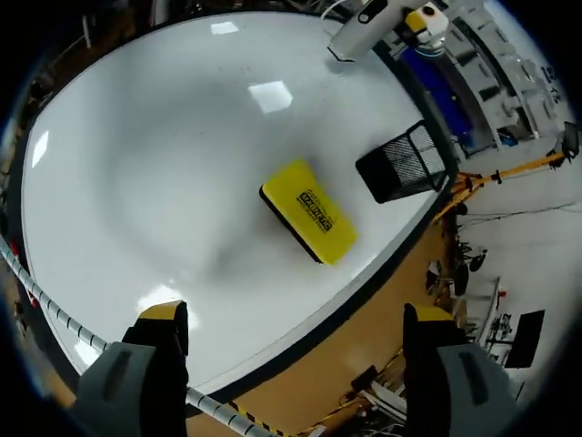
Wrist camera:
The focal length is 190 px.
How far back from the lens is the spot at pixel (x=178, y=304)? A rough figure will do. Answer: 78 millimeters
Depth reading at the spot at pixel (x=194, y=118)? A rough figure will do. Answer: 176 millimeters
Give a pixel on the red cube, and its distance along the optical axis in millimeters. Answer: not in frame
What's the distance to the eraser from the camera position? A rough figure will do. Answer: 185 millimeters
